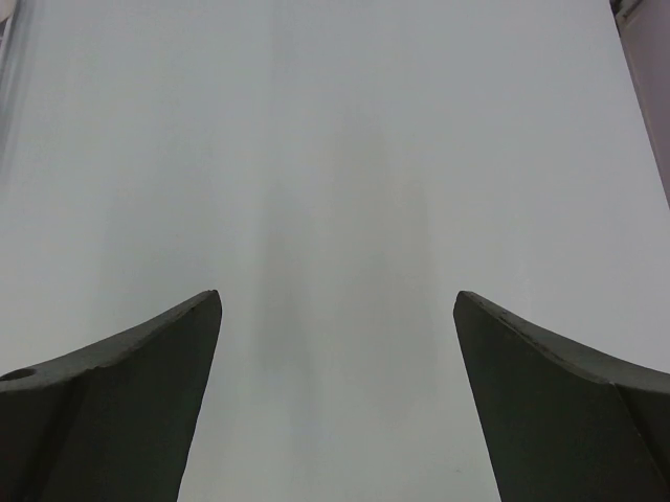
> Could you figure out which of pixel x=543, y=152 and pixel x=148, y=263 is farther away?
Pixel x=543, y=152
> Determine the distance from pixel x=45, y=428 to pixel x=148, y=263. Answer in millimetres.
323 millimeters
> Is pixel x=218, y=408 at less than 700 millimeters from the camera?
Yep
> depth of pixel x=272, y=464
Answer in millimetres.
322 millimeters
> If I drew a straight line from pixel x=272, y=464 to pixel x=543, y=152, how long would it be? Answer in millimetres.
401 millimeters
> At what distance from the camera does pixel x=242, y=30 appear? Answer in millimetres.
445 millimeters
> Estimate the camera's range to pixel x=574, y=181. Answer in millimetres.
425 millimeters
